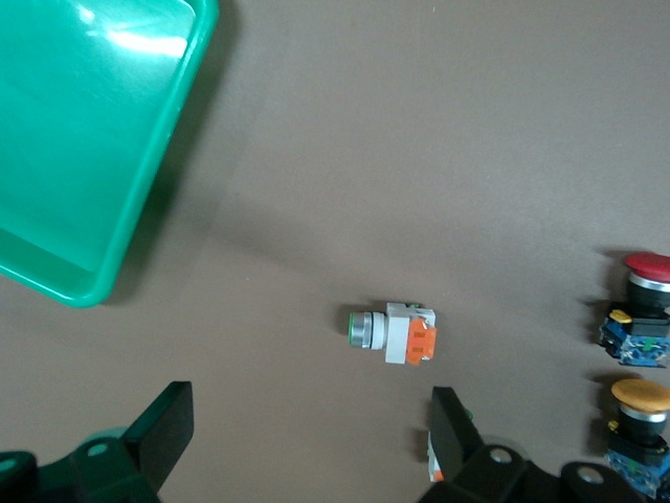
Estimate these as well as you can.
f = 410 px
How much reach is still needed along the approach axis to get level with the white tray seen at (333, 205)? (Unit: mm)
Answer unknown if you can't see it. unknown
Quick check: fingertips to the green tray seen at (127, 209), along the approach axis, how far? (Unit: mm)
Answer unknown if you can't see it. 120 mm
